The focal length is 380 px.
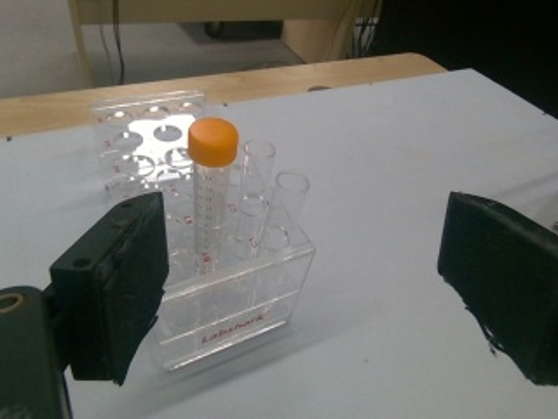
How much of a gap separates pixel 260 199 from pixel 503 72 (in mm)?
1140

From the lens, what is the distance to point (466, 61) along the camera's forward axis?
115.7 cm

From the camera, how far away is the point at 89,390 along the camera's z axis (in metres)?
0.188

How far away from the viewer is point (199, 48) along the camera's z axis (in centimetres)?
207.3

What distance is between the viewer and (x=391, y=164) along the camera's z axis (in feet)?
1.210

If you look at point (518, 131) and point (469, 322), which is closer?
point (469, 322)

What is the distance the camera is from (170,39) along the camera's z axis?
209.1 cm

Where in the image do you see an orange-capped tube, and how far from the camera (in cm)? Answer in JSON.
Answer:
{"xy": [213, 145], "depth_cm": 15.0}

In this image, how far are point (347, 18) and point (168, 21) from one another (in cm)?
80.9

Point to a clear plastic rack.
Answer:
(236, 292)

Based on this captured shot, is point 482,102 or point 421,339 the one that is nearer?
point 421,339

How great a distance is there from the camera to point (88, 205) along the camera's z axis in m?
0.274

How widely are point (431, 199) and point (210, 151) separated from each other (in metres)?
0.251

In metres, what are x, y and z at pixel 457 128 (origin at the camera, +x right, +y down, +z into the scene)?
(0.204, -0.093, 0.440)

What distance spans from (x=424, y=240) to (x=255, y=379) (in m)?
0.176

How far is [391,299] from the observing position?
25.8 centimetres

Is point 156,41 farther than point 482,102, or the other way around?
point 156,41

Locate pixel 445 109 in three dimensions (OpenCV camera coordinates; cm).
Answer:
(20.3, -12.3, 47.0)

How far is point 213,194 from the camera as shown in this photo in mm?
168
